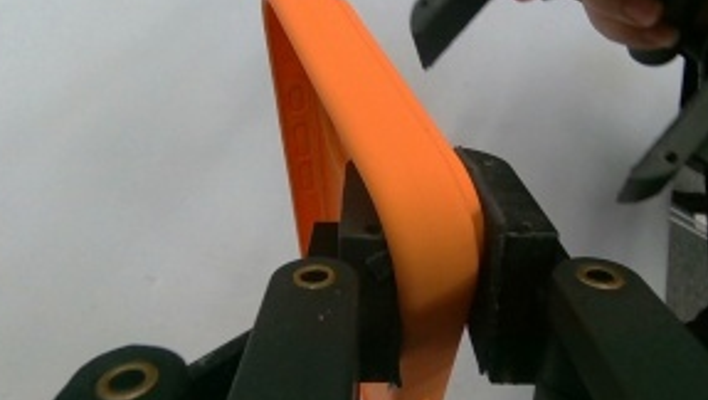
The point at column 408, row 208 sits 8.2 cm from the camera.
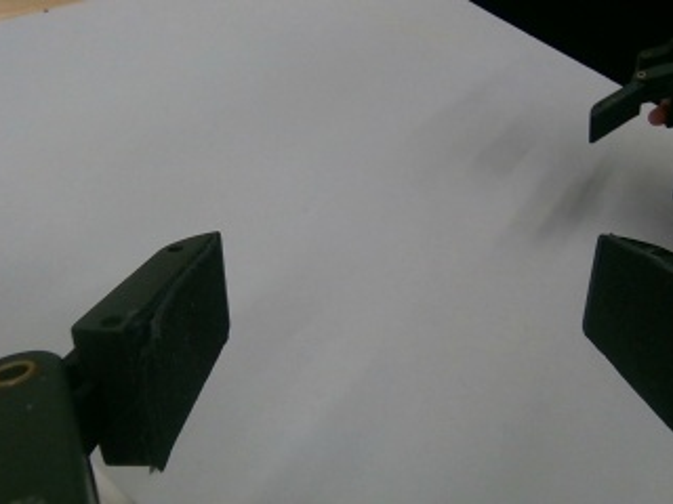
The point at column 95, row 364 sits 6.7 cm from the camera.
